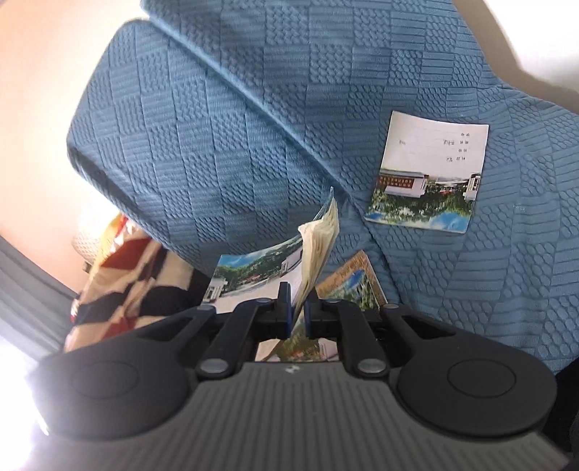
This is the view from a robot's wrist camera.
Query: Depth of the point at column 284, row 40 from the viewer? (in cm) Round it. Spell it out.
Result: thirty-one centimetres
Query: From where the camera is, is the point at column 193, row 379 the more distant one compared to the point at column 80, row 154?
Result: no
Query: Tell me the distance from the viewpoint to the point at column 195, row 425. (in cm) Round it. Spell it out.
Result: four centimetres
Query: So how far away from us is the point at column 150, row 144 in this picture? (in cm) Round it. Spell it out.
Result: forty centimetres
